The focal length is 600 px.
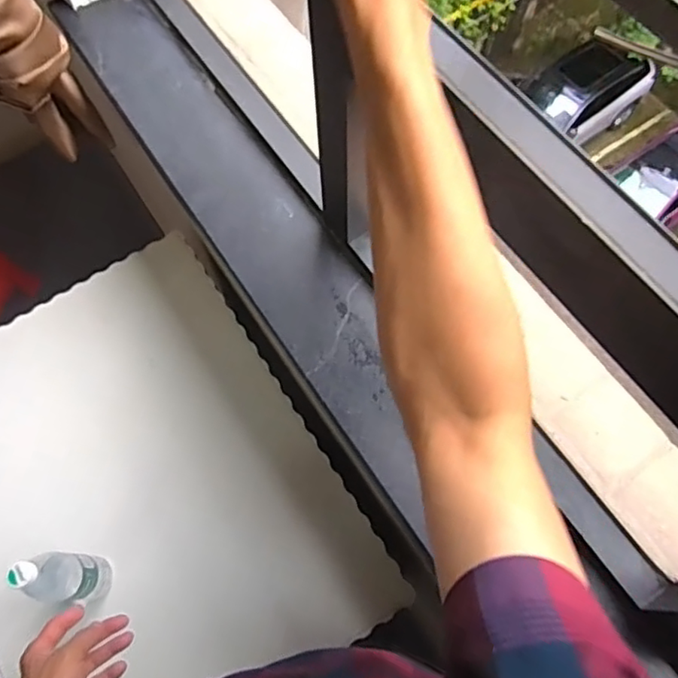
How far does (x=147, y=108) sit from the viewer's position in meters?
0.884

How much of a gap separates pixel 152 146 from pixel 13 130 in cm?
180.9

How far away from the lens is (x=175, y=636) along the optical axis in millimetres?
858

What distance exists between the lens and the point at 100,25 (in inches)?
37.84

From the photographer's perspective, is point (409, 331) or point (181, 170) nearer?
point (409, 331)

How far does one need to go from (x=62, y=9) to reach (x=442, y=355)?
972 mm

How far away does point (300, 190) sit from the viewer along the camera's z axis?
0.818 meters

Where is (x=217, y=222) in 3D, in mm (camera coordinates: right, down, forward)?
(-167, -160, 816)

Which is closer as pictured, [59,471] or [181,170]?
[181,170]

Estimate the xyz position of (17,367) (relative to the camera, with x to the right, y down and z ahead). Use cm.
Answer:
(-57.7, 5.1, 105.3)

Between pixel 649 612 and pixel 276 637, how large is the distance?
0.479 m

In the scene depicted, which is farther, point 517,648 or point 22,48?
point 22,48

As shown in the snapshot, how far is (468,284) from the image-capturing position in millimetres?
342

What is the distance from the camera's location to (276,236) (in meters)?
0.798

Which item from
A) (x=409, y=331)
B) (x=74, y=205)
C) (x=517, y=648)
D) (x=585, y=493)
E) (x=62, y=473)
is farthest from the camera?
(x=74, y=205)

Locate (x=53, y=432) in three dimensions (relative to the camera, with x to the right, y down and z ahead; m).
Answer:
(-0.498, 0.163, 1.025)

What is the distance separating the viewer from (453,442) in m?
0.346

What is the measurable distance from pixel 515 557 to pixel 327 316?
491mm

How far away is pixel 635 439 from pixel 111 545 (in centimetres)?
78.4

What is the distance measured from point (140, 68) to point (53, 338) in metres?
0.490

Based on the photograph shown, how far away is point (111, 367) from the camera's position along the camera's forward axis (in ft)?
3.449

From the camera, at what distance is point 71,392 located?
1.043m

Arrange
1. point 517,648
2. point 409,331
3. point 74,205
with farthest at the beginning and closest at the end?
point 74,205 → point 409,331 → point 517,648
